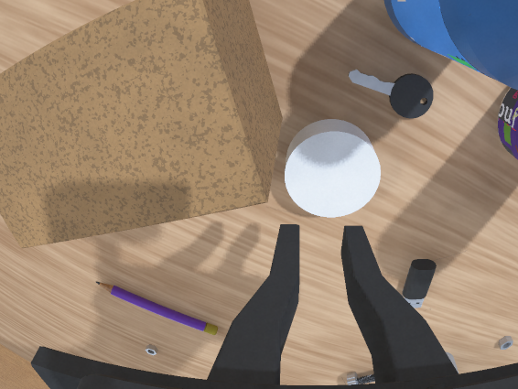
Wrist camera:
Prompt: how far is the box near (130,119) off the gripper line vertically in the hand cam
I need it in centimeters.
Response: up: 4.2

Prompt: What's the move from fingertips to the key, per gripper axis in centimeters?
Response: right: 4.4, up: 2.9 and forward: 8.0

Prompt: Guess how far the pen is from the lens. I need it in centimeters. Leave out the unit.
Response: 24.5

Prompt: Is the arm lined up on the cap, give or take 2.6cm?
Response: Yep.

Prompt: is it lined up with pixel (415,193) within 4cm or not
Response: Nope.

Prompt: Relative to the gripper, how far over to the left or right is the plug in centimeters?
Response: right: 7.3

Prompt: sideways offset the box near (130,119) vs gripper
I need it in centimeters.
Response: left: 5.6

